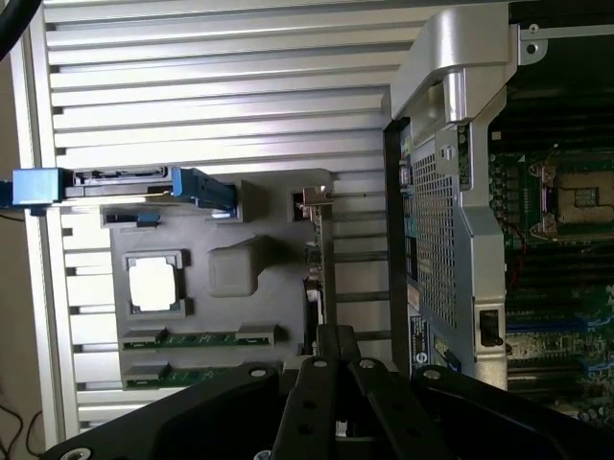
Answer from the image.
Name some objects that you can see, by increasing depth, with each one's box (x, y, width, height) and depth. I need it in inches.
- gray plastic block: [208, 236, 60, 61]; 8.9 in
- green motherboard: [489, 114, 125, 315]; 13.3 in
- metal computer chassis: [383, 4, 231, 384]; 13.7 in
- gray plastic block: [121, 328, 47, 16]; 13.8 in
- gray plastic block: [235, 324, 43, 21]; 13.9 in
- gray plastic block: [125, 363, 46, 17]; 14.0 in

